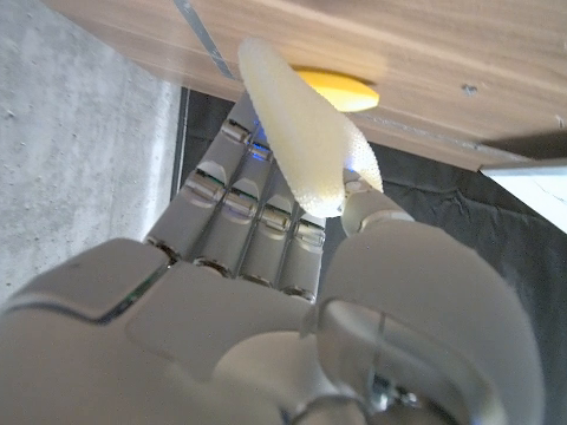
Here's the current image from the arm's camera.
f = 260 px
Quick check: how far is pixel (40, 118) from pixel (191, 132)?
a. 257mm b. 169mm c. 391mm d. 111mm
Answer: c.
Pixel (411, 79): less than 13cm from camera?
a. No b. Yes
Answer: a.
